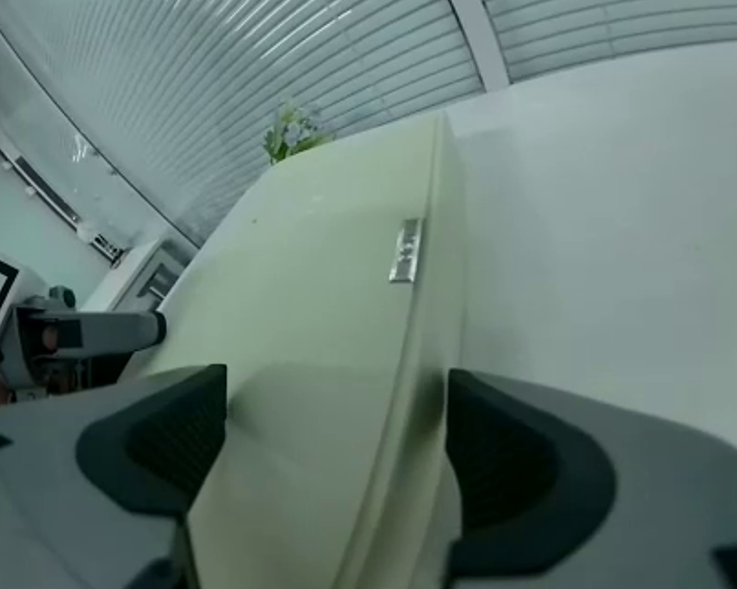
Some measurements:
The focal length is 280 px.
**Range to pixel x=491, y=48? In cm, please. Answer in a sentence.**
The range from the camera to pixel x=491, y=48 is 23.5 cm.

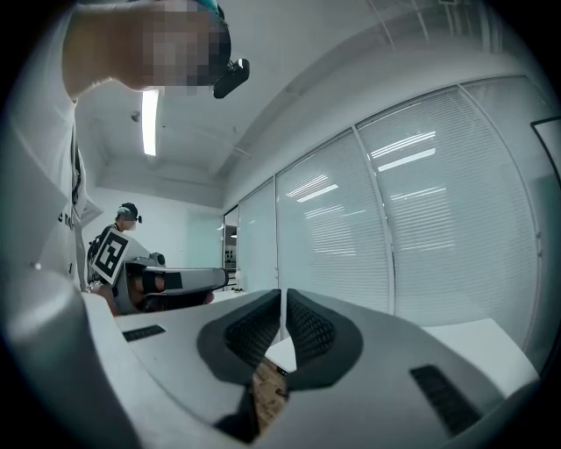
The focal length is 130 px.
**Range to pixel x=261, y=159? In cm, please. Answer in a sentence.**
The range from the camera to pixel x=261, y=159 is 204.4 cm.

